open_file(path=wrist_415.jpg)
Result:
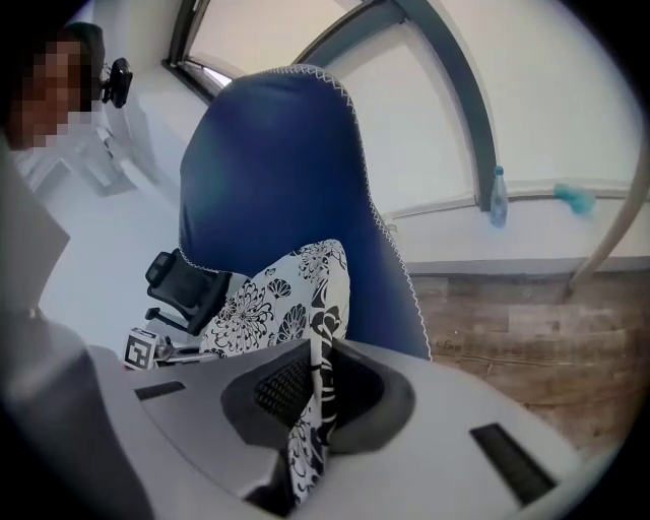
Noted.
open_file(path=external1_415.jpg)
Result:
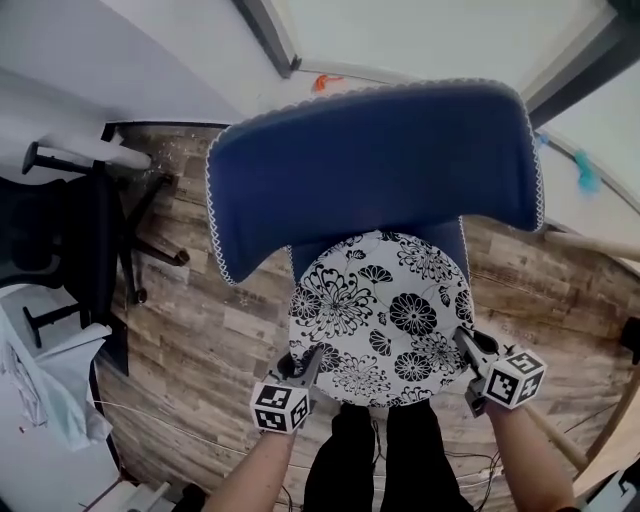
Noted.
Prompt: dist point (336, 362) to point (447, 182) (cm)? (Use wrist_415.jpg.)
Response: 79.8 cm.

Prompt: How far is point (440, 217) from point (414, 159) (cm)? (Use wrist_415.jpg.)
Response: 27.8 cm.

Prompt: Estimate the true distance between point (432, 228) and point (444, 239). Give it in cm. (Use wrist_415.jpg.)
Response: 8.3 cm.

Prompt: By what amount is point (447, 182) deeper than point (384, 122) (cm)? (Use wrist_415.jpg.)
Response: 7.9 cm.

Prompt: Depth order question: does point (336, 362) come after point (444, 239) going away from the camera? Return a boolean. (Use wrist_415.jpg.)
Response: False

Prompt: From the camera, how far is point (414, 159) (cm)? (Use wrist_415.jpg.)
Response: 52.4 cm.

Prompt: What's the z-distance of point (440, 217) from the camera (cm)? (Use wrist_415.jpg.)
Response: 58.7 cm.

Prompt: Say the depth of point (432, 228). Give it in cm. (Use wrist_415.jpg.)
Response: 59.7 cm.

